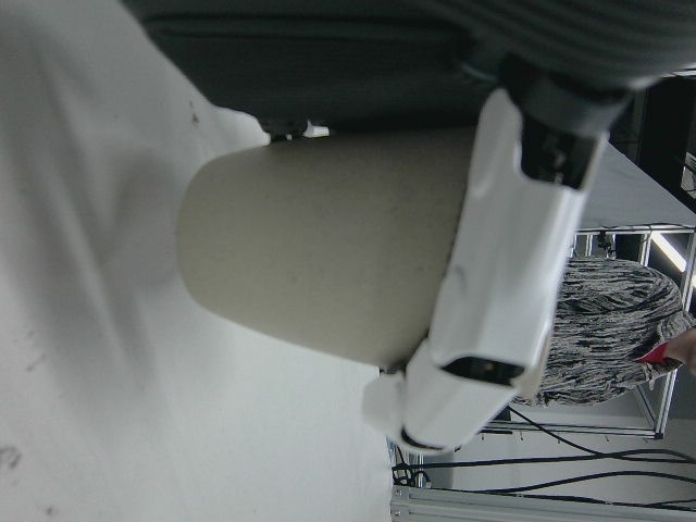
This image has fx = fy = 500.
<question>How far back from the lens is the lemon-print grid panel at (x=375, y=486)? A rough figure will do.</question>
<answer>I can't tell, because I don't see any lemon-print grid panel.</answer>
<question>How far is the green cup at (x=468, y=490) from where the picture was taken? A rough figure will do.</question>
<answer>I'd need a view that shows the green cup, and this one doesn't.</answer>
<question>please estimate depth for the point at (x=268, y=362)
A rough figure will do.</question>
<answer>28 cm.</answer>
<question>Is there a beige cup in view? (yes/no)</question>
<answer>Yes.</answer>
